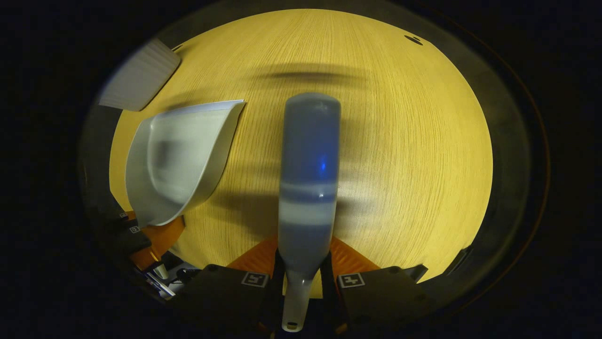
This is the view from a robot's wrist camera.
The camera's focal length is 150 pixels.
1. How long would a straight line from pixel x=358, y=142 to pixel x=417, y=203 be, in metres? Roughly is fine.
approx 0.10 m
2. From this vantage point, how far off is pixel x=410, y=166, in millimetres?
Around 129 mm.
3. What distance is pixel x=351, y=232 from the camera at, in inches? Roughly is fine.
I'd say 5 in.
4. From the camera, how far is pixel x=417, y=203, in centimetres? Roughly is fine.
Depth: 13 cm.
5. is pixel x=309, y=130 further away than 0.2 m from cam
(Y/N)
N
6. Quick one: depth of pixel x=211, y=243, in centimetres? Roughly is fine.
It's about 15 cm away.
